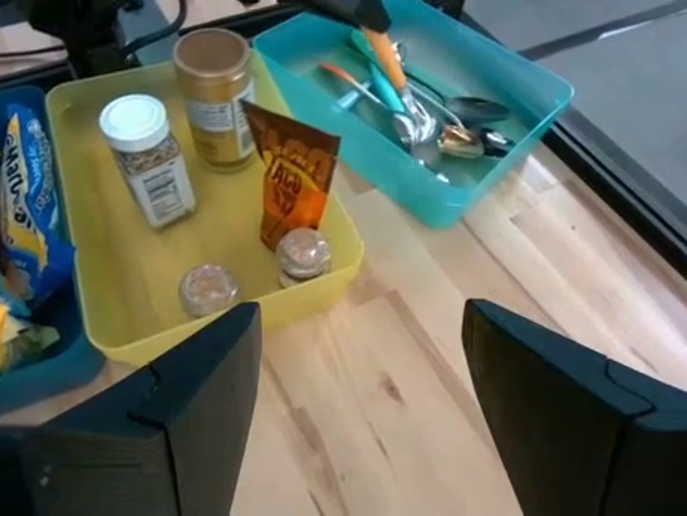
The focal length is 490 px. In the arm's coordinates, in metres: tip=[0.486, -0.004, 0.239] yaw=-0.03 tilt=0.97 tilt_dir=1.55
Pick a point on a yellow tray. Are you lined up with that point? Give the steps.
Yellow tray: pixel (128, 285)
Spot straight below the gripper: (347, 490)
Offset right in the picture: about -0.169 m
Offset up in the picture: about 0.144 m
Picture right, in the arm's axes = (cos(yaw), sin(yaw)) = (cos(-0.03), sin(-0.03)) = (1.000, -0.030)
Picture up, in the arm's axes = (-sin(yaw), cos(yaw)) = (0.030, 1.000)
Move = offset right * picture right + offset up * picture up = -0.169 * (1.000, -0.030) + 0.144 * (0.030, 1.000) = (-0.165, 0.149) m
Target = tip + move = (0.486, -0.004) + (-0.165, 0.149) = (0.321, 0.145) m
Distance to move = sqrt((-0.165)^2 + 0.149^2) = 0.222 m
Lined up (within 0.02 m)? 0.222 >= 0.02, so no
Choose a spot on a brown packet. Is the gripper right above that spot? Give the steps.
Brown packet: pixel (294, 173)
Spot straight below the gripper: (347, 490)
Offset right in the picture: about -0.036 m
Offset up in the picture: about 0.190 m
Picture right, in the arm's axes = (cos(yaw), sin(yaw)) = (cos(-0.03), sin(-0.03)) = (1.000, -0.030)
Picture up, in the arm's axes = (-sin(yaw), cos(yaw)) = (0.030, 1.000)
Move = offset right * picture right + offset up * picture up = -0.036 * (1.000, -0.030) + 0.190 * (0.030, 1.000) = (-0.030, 0.191) m
Target = tip + move = (0.486, -0.004) + (-0.030, 0.191) = (0.456, 0.187) m
Distance to move = sqrt((-0.030)^2 + 0.191^2) = 0.193 m
Lined up (within 0.02 m)? 0.193 >= 0.02, so no
